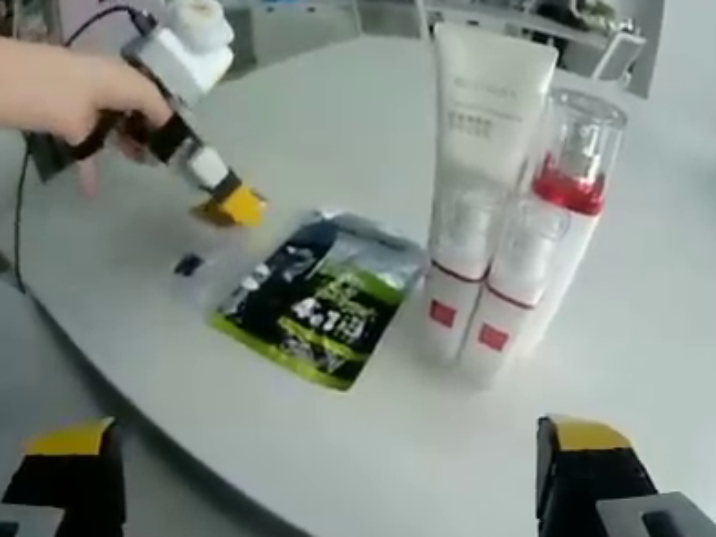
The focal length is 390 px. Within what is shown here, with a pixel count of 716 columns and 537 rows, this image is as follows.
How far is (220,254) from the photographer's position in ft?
1.048

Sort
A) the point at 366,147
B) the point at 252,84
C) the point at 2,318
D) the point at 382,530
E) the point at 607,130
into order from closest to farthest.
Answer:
the point at 607,130 < the point at 382,530 < the point at 2,318 < the point at 366,147 < the point at 252,84

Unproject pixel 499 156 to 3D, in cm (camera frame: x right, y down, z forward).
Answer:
(7.0, -5.4, 17.6)

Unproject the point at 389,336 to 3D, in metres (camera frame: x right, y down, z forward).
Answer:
(0.022, 0.046, 0.258)

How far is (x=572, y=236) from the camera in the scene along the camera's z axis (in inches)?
6.63

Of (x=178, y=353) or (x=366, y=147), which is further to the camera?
(x=366, y=147)

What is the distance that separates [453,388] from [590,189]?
142mm

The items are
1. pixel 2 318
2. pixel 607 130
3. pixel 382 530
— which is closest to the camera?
pixel 607 130

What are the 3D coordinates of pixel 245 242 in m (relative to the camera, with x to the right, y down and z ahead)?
(-0.099, -0.023, 0.332)

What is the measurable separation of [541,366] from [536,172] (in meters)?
0.136

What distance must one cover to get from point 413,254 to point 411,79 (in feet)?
1.747

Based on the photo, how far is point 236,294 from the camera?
0.284 metres

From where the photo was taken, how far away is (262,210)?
0.366 metres

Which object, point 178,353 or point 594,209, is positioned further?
point 178,353

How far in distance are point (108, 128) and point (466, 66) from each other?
0.781ft

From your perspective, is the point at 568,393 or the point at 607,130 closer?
the point at 607,130

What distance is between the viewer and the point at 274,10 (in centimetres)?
242.1

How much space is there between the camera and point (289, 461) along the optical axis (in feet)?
0.640

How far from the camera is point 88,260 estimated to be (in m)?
0.316

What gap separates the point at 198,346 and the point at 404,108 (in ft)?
1.580

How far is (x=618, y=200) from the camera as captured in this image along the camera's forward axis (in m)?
0.394

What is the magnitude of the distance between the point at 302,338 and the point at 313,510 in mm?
116

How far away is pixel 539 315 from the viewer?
206 millimetres
